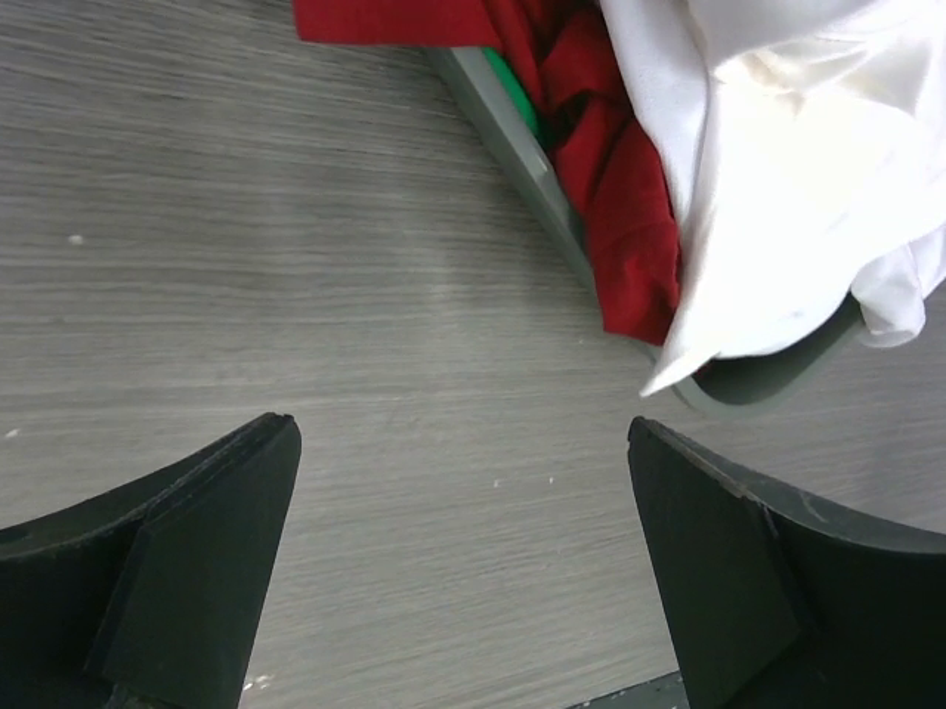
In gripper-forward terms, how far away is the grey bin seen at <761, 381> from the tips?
8.8 cm
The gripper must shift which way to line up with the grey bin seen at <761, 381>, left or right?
Right
